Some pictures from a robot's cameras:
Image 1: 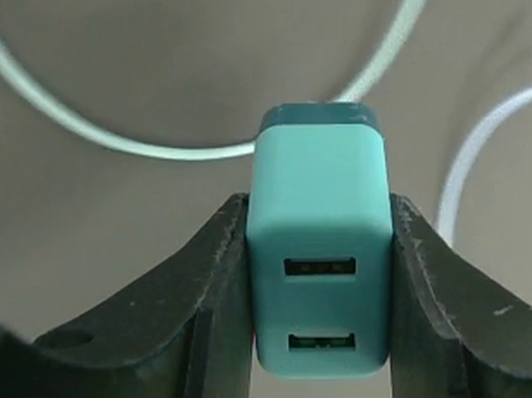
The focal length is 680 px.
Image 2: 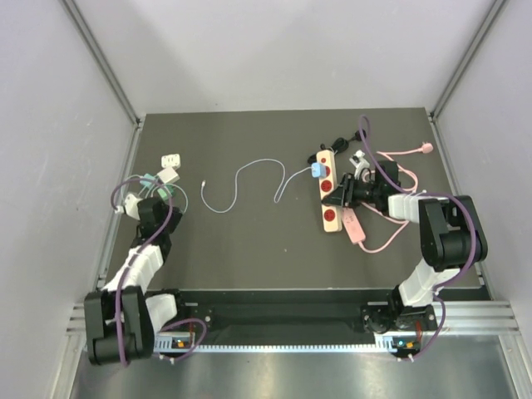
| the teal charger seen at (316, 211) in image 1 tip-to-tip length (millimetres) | 55 |
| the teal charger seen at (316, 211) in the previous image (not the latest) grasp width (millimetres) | 25 |
